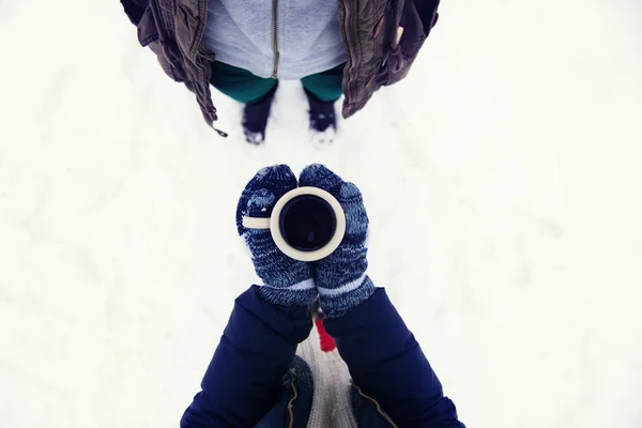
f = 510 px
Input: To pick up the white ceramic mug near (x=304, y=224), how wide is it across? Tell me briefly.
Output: About 3.3 inches across.
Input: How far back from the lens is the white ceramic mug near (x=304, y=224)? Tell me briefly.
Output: Estimated at 24.0 inches.
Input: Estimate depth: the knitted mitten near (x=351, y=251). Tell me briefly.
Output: Looks like 24.6 inches.
